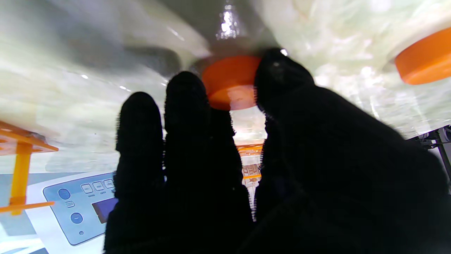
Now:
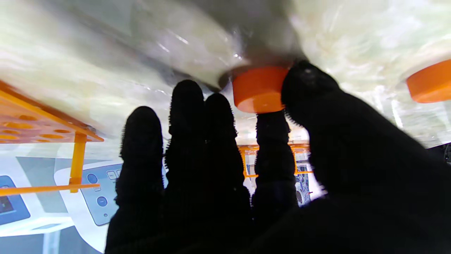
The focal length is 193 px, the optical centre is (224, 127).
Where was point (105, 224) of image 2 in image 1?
[82, 243]
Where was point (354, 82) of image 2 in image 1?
[338, 63]
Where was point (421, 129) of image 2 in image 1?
[403, 120]
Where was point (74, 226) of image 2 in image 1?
[44, 248]
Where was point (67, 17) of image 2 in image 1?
out of view
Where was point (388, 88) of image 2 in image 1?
[374, 70]
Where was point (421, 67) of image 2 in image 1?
[412, 40]
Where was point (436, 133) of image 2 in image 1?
[415, 123]
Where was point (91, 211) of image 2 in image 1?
[64, 230]
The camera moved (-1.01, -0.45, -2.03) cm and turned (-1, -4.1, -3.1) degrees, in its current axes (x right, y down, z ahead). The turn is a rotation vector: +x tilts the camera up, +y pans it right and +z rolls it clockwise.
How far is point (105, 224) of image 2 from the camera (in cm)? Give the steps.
In image 1: (82, 243)
Lens distortion: small
Without the rotation = (82, 243) rotated by (1, 4.1, 3.1) degrees = (98, 226)
Disparity in x = 98 - 105 = -7 px, too small to triangulate
Estimated depth ≈ 53.8 cm
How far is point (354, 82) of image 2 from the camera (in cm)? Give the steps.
In image 1: (338, 63)
Lens distortion: small
Without the rotation = (338, 63) rotated by (1, 4.1, 3.1) degrees = (362, 63)
Disparity in y = 63 - 82 = -19 px
Pixels from centre = 63 - 127 = -64 px
Depth = (focal length × move down - pixels from centre × move ahead) / disparity = (193 × (-0.45) - (-64) × (-2.03)) / (-19) = (-86.85 - 129.92) / (-19) = -216.77 / (-19) = 11.4 cm
